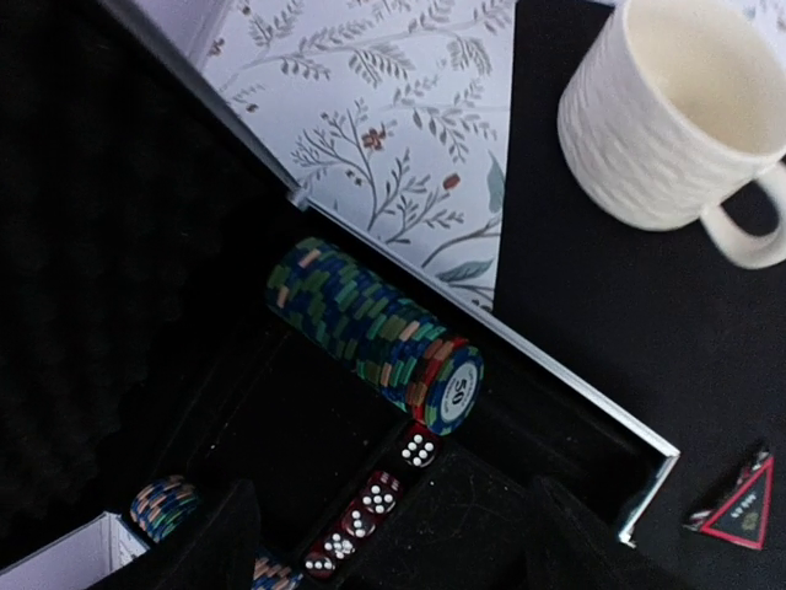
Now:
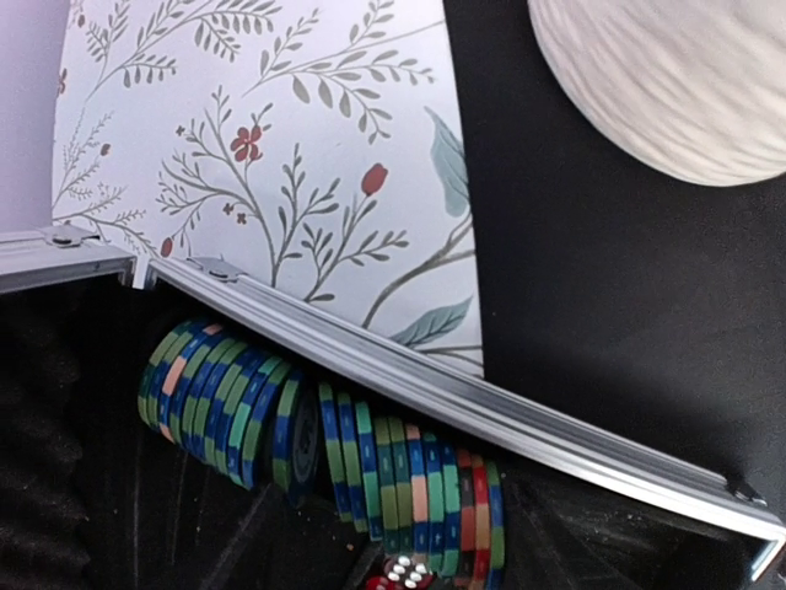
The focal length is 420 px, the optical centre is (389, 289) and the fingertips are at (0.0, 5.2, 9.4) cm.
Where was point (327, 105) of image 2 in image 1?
[432, 133]
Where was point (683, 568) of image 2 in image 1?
[608, 472]
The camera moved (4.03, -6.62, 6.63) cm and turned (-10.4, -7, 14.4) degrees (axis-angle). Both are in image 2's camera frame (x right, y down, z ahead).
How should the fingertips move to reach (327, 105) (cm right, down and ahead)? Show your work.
Same point in image 1: (432, 133)
Lens distortion: small
Corrected for the turn = (432, 133) rotated by (10.4, 7, -14.4) degrees = (436, 23)
Parallax in x = 436 - 327 = 109 px
Pixels from centre = 436 - 389 = 47 px
Depth = (focal length * move right - pixels from centre * move ahead) / parallax = (420 * 4.03 - 47 * 6.63) / 109 = (1692.6 - 311.61) / 109 = 1380.99 / 109 = 12.7 cm
Right of the camera: about -2.0 cm
Down from the camera: about -6.0 cm
From the fingertips = (right, down, depth) - fingertips = (-2.0, -6.0, 12.7) - (0.0, 5.2, 9.4) = (-2.0, -11.2, 3.3) cm
Between the fingers? no
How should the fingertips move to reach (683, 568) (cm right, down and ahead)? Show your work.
Same point in image 1: (608, 472)
Lens distortion: too large to triangulate
Depth by eye: about 9.4 cm
Right of the camera: about 9.8 cm
Down from the camera: about 9.3 cm
From the fingertips = (right, down, depth) - fingertips = (9.8, 9.3, 9.4) - (0.0, 5.2, 9.4) = (9.8, 4.1, 0.0) cm
Between the fingers? no
